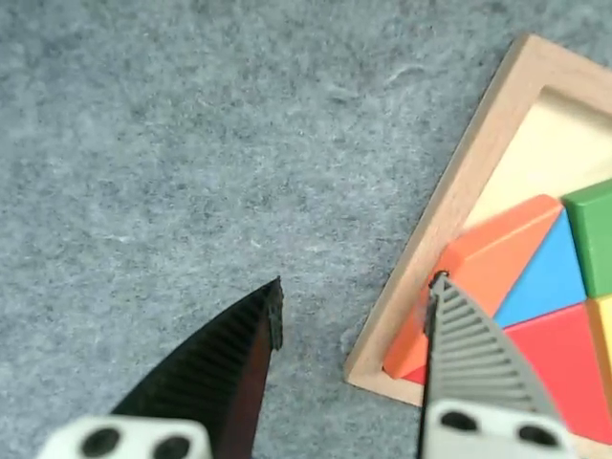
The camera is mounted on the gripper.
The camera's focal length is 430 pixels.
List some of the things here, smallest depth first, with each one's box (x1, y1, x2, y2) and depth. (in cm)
1. wooden puzzle tray: [345, 34, 612, 459]; 12.6 cm
2. green wooden block: [561, 180, 612, 298]; 12.8 cm
3. orange wooden block: [383, 195, 563, 379]; 13.0 cm
4. blue triangle block: [493, 209, 586, 328]; 13.9 cm
5. yellow wooden block: [586, 295, 612, 413]; 14.0 cm
6. orange wooden block: [505, 303, 612, 445]; 14.6 cm
7. red wooden block: [403, 366, 426, 385]; 15.1 cm

